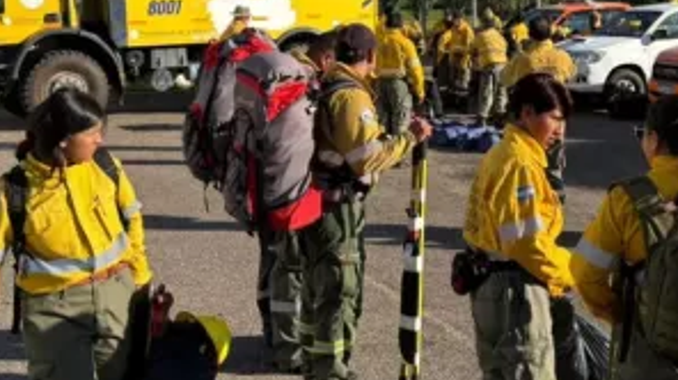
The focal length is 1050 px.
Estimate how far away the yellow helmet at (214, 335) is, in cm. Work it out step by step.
Edge pixels: (179, 312), (226, 361)
Actual size ≈ 25.4 cm
Size in pixels = √((226 − 179)² + (361 − 312)²) = 68 px
Depth = focal length × actual size / size in pixels = 1050 × 25.4 / 68 = 392.2 cm
